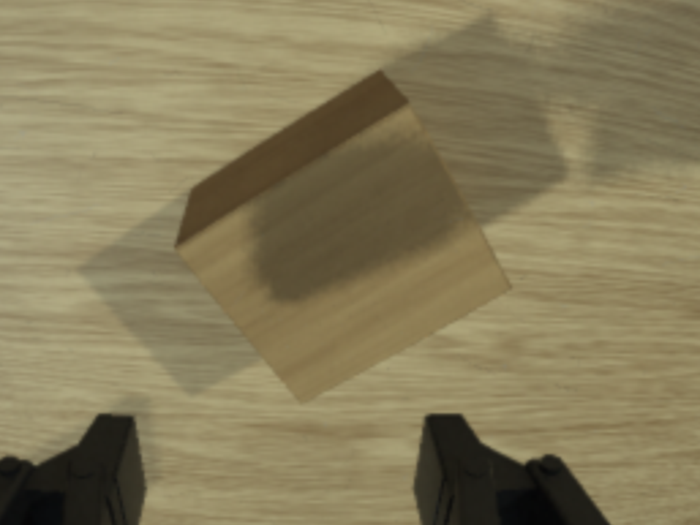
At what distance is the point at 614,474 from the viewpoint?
0.975 ft

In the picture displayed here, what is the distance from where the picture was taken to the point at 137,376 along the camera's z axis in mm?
242

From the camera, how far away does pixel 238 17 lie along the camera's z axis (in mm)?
190

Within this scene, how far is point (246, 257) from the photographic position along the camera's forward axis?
173 mm

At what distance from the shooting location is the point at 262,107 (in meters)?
0.203

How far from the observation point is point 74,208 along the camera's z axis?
0.688 ft

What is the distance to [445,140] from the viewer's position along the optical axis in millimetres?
214

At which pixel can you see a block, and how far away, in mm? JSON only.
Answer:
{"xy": [339, 240], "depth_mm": 174}

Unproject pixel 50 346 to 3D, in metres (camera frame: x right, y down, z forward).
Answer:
(-0.112, 0.031, 0.232)

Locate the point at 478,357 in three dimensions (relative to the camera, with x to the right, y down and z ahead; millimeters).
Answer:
(50, 36, 255)

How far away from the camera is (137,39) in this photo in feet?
0.618
